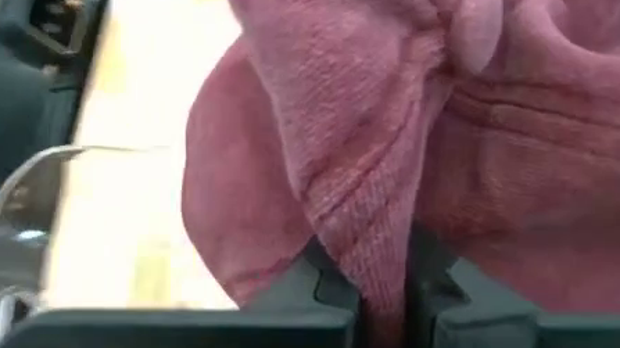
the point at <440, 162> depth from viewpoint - 11 centimetres.
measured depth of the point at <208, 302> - 25 centimetres.
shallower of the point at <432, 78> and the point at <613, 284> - The point at <432, 78>.
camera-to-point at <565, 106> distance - 10 centimetres.
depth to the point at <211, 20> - 33 centimetres.
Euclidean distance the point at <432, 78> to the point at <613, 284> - 7 centimetres.
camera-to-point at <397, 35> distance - 8 centimetres.
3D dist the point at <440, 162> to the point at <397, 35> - 4 centimetres.
